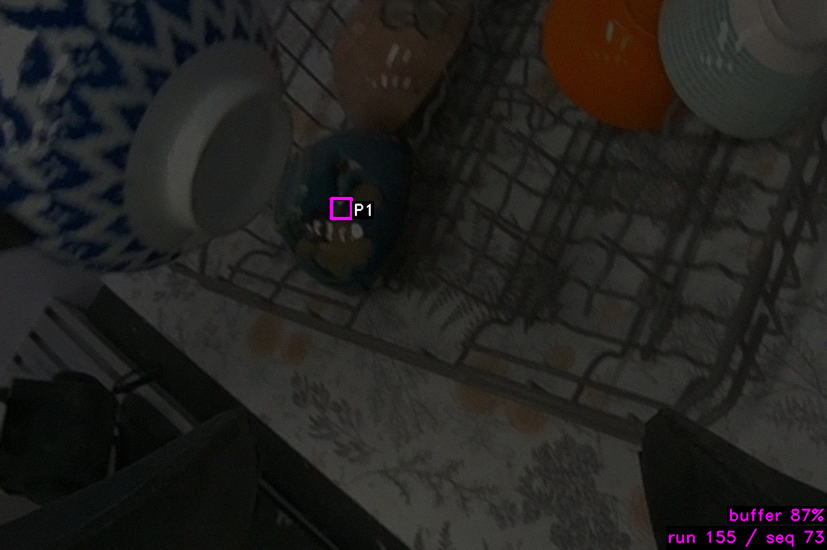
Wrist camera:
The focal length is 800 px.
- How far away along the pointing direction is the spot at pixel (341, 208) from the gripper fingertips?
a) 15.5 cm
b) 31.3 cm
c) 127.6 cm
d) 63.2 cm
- b)
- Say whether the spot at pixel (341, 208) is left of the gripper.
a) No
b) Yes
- b)
